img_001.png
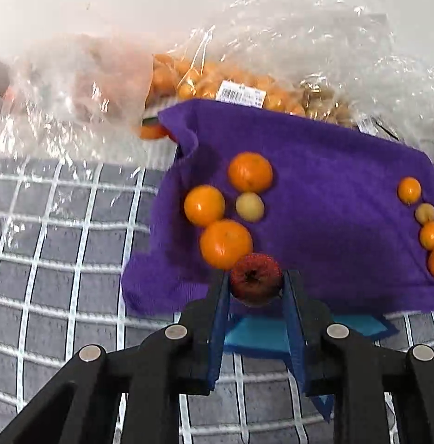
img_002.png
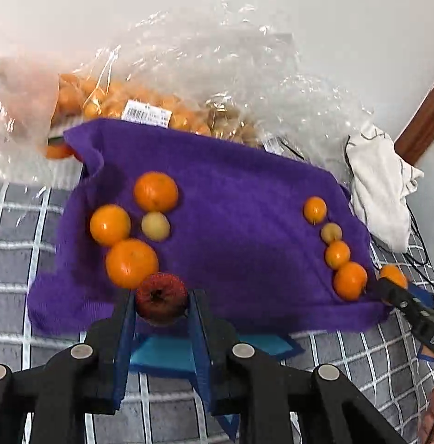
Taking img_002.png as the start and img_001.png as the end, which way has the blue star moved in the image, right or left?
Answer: right
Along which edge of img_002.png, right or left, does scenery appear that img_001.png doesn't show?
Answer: right
